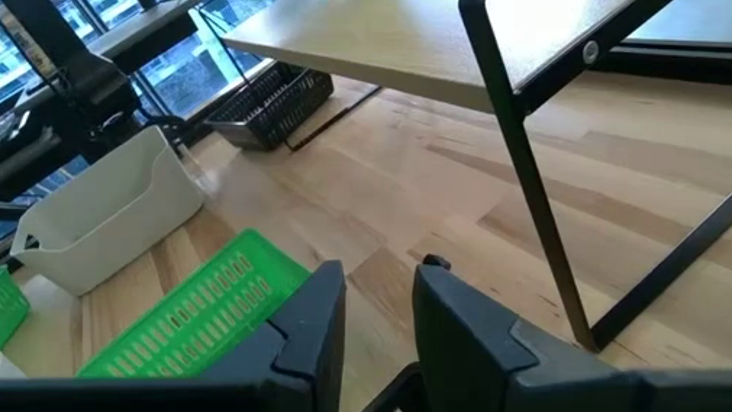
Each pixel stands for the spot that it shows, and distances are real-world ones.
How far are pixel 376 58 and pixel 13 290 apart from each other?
528mm

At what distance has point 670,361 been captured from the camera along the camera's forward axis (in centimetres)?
22.2

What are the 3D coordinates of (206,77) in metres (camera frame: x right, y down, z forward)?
(-0.993, -0.796, 2.853)

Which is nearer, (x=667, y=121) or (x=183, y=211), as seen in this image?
(x=667, y=121)

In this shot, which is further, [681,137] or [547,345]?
[681,137]

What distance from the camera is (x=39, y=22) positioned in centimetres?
56.0

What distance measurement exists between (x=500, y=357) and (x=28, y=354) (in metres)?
0.547

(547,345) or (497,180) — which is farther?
(497,180)

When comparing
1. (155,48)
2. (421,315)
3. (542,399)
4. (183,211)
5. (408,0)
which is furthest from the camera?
(155,48)

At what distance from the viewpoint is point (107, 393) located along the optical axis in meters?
0.034

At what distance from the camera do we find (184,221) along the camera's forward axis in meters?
0.530

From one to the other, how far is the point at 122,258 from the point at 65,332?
0.301 feet

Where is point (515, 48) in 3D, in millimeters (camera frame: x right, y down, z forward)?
(55, -58, 177)

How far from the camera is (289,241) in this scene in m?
0.417

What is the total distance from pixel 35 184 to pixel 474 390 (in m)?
1.249

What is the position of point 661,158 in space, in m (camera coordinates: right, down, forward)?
(0.189, -0.030, 0.313)

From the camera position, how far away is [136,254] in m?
0.513

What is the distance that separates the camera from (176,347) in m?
0.329

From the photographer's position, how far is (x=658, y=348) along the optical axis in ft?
0.747

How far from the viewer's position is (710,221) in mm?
265

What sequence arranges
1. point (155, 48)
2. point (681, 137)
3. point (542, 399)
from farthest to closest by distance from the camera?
1. point (155, 48)
2. point (681, 137)
3. point (542, 399)

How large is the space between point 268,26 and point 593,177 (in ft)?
0.923

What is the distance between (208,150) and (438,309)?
25.53 inches
